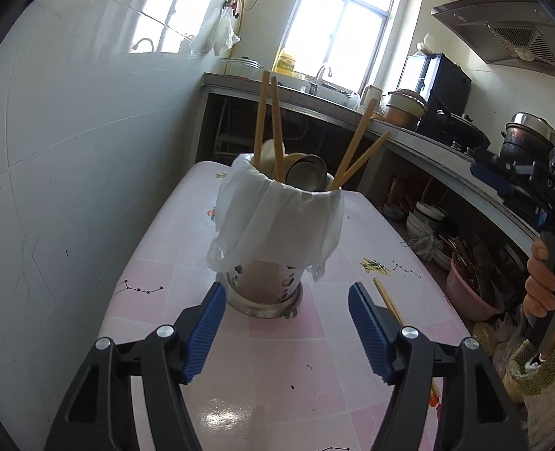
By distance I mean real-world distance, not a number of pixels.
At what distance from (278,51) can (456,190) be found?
1.546 meters

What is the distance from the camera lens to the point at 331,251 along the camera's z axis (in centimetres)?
22.8

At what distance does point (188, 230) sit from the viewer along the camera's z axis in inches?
14.28

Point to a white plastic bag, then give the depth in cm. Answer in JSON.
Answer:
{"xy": [277, 223], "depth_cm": 19.1}

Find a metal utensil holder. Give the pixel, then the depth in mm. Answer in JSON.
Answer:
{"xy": [264, 289], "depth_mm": 252}

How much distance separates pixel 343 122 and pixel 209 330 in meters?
1.307

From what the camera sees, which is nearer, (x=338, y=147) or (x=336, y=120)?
(x=336, y=120)

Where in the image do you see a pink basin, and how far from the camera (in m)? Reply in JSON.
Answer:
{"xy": [466, 293], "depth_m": 0.486}

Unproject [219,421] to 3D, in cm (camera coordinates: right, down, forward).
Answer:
(-5.4, 17.3, 14.2)

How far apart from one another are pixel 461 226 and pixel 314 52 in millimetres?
1649

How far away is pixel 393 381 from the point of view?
0.185 feet

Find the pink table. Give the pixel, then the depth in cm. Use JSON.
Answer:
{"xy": [284, 371], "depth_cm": 20.6}

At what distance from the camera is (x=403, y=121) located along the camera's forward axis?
3.103ft

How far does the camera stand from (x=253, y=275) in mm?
245

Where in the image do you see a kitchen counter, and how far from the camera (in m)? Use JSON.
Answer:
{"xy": [433, 148], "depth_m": 0.613}

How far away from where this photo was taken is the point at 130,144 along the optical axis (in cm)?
54.7

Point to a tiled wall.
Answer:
(80, 167)

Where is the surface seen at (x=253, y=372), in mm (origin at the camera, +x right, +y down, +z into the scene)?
(-26, 149, 198)

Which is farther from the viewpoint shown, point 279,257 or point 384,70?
point 384,70

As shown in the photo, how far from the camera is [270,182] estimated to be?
0.187 meters

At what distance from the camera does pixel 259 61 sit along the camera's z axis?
4.525 ft

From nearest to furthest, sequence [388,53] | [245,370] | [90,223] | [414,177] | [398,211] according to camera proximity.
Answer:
[245,370], [90,223], [398,211], [414,177], [388,53]

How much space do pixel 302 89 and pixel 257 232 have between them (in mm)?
1670
